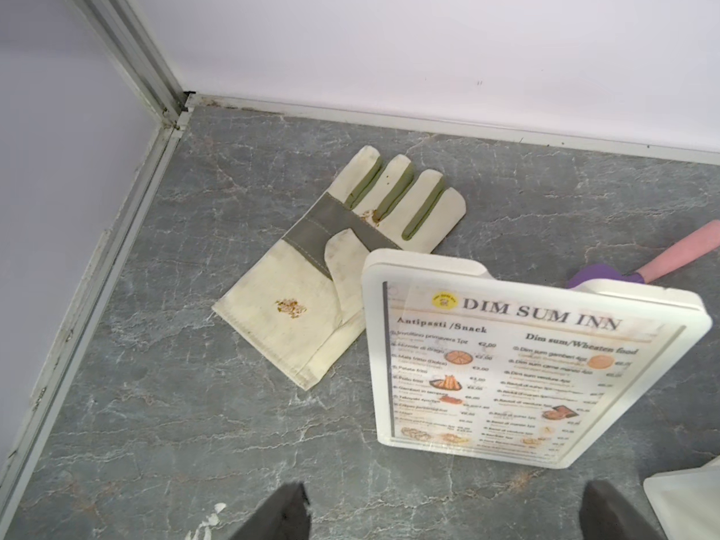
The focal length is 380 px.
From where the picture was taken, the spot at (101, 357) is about 0.421 m away.
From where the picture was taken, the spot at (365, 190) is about 0.455 m away.
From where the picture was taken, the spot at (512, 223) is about 0.422 m away.
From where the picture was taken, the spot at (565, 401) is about 0.228 m away.
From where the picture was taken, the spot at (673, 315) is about 0.156 m away.
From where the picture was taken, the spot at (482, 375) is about 0.228 m away.
